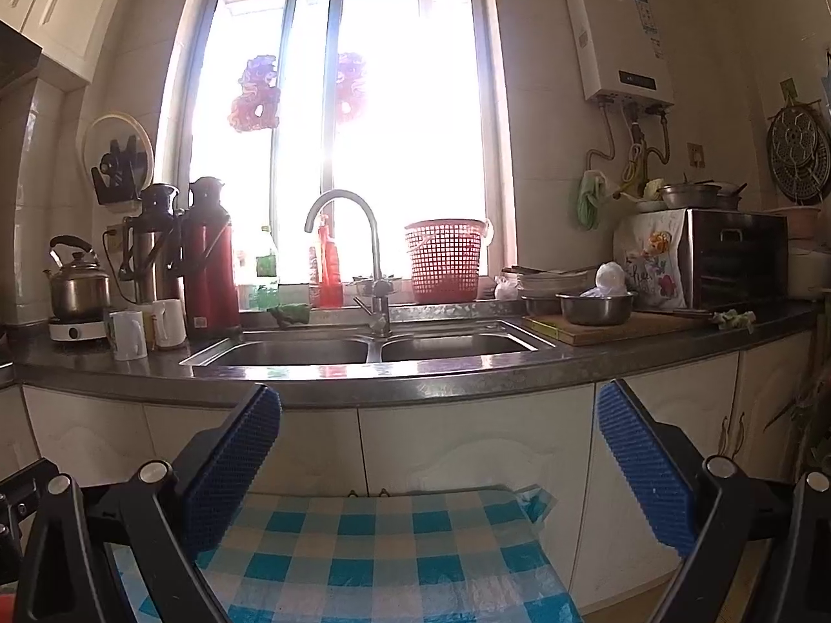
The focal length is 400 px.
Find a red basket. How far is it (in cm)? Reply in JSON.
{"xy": [445, 261], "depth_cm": 106.9}
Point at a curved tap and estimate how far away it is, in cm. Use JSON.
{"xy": [375, 247], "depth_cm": 96.8}
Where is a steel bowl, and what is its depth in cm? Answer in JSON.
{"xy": [595, 307], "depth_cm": 78.2}
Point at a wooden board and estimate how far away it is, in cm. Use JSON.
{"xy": [621, 329], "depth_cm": 73.9}
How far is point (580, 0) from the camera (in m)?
1.07
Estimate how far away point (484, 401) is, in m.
0.61
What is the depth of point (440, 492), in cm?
60.4
